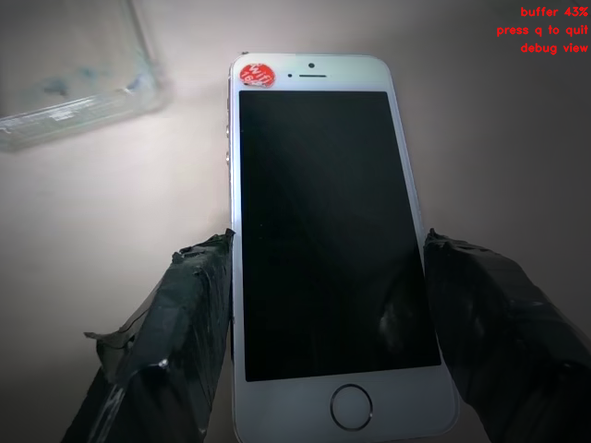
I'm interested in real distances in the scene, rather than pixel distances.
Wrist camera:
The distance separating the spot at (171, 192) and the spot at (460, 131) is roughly 10 centimetres.
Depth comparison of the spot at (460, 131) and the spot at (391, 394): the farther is the spot at (460, 131).
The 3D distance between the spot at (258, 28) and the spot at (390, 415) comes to 14 centimetres.
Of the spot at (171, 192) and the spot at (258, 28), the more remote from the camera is the spot at (258, 28).
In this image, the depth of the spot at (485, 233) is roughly 11 centimetres.
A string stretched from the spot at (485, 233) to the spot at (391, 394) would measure 6 centimetres.
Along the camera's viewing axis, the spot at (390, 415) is 9 centimetres out.
